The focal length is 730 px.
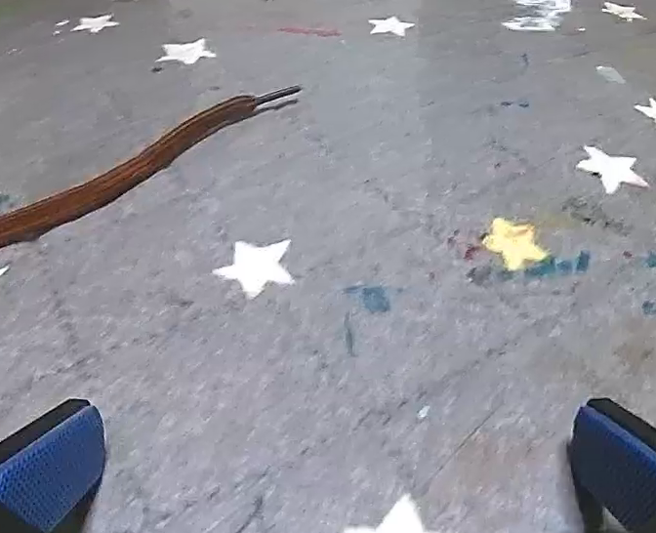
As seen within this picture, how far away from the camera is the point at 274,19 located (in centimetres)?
34.6

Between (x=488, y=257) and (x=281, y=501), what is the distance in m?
0.096

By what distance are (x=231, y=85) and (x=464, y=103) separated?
9.5 centimetres

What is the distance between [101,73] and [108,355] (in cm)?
17.4

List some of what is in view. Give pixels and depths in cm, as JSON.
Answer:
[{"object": "star-print table", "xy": [434, 239], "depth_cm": 21.1}]

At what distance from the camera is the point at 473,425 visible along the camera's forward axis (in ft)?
0.526

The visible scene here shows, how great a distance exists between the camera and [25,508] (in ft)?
0.328

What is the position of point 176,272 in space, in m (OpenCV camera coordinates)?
(-0.043, 0.002, 0.203)

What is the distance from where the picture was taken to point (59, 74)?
307 millimetres

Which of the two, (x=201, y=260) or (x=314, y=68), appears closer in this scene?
(x=201, y=260)

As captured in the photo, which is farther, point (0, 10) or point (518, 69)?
point (0, 10)

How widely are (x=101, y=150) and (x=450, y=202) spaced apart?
12.7 centimetres

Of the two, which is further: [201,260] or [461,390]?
[201,260]

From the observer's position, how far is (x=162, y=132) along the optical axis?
0.263 metres

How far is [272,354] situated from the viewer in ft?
0.587

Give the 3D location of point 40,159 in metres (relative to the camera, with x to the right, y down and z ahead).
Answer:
(-0.107, -0.039, 0.253)

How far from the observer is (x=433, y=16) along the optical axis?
13.60 inches

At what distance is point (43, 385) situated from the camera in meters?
0.171
